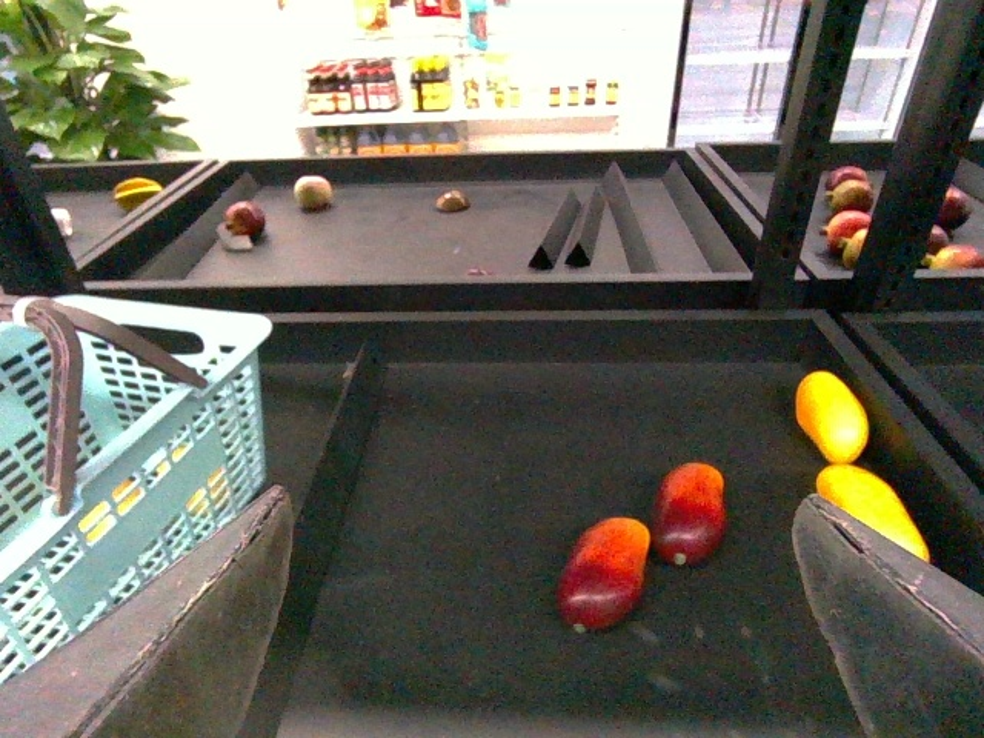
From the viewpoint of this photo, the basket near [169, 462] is 0.469 meters away.
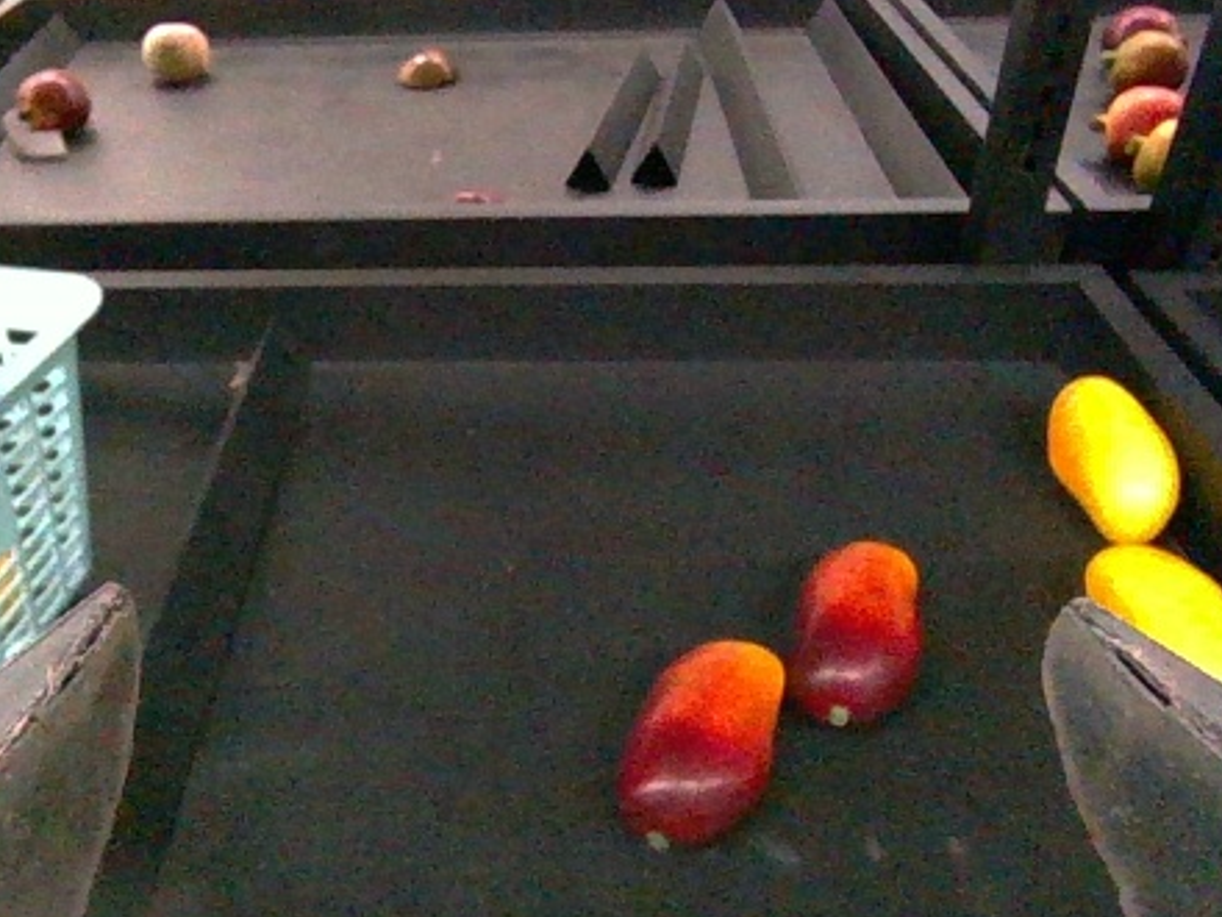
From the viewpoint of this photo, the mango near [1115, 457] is 0.666 meters away.
